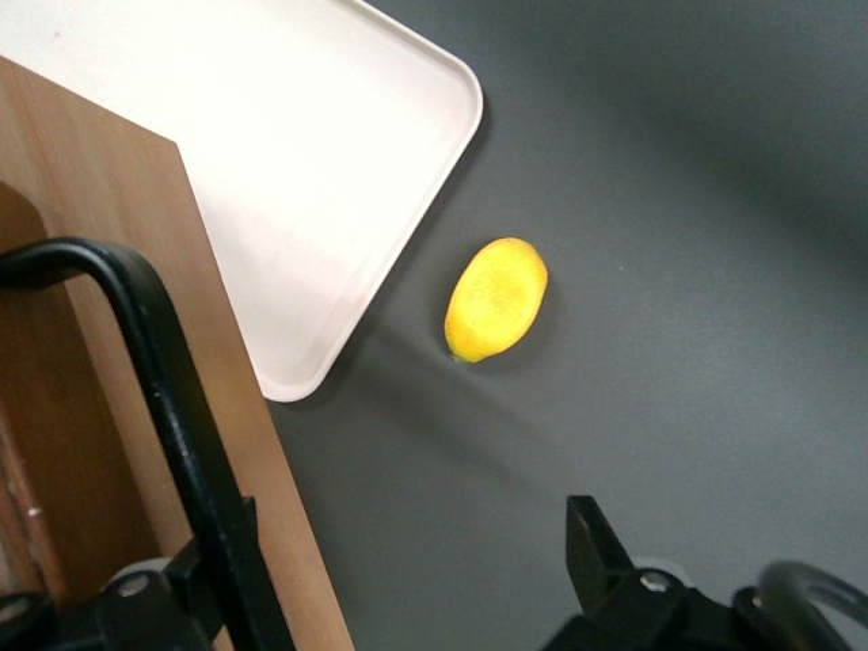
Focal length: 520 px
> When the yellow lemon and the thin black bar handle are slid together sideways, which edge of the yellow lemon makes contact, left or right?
Left
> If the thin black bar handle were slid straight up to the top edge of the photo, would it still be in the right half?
No
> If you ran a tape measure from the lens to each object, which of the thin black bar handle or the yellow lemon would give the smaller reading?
The thin black bar handle
